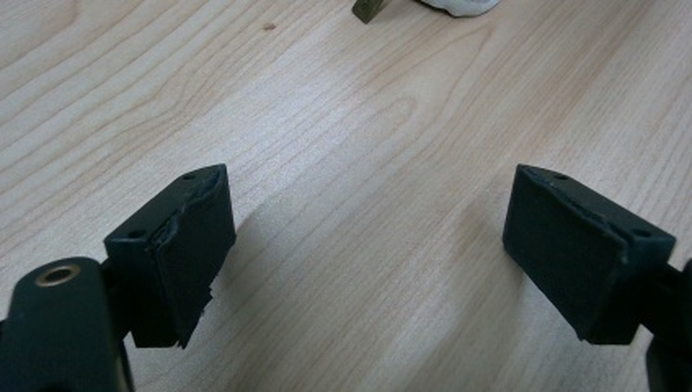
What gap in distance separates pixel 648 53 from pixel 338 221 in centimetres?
13.8

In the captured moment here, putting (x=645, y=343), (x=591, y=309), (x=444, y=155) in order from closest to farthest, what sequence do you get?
(x=591, y=309) < (x=645, y=343) < (x=444, y=155)

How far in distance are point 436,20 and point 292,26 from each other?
5.7 centimetres

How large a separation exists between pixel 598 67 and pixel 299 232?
0.415 ft

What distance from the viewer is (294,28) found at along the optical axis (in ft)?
0.453

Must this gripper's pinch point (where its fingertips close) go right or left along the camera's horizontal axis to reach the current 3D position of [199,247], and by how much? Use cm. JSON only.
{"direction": "left", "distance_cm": 3.5}

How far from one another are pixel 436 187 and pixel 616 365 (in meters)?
0.065

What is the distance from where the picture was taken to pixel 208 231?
0.078m

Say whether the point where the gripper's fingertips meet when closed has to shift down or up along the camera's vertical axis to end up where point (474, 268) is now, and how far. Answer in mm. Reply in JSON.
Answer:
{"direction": "down", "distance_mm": 25}

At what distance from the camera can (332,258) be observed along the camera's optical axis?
10.1 centimetres

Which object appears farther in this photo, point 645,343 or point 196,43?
point 196,43

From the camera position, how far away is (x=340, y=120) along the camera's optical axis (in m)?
0.121

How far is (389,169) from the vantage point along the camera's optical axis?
0.370 ft

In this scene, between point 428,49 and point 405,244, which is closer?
point 405,244

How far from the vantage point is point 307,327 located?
0.093 metres

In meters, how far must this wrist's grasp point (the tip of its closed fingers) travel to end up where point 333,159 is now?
0.013

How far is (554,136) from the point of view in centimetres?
11.9

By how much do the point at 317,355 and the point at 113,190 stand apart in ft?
0.261

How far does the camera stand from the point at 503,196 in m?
0.110

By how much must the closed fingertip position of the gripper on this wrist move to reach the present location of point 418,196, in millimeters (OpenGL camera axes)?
(18, -5, -1)

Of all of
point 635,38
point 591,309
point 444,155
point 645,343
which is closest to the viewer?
point 591,309

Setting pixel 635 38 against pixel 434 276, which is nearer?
pixel 434 276

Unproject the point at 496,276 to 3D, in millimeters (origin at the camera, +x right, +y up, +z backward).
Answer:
(42, -23, -99)

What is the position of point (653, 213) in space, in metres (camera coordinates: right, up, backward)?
(0.094, -0.005, -0.108)

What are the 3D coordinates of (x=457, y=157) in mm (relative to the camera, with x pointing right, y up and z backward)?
(36, 13, -115)

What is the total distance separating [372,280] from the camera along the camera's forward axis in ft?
0.323

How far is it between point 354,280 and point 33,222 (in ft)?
0.317
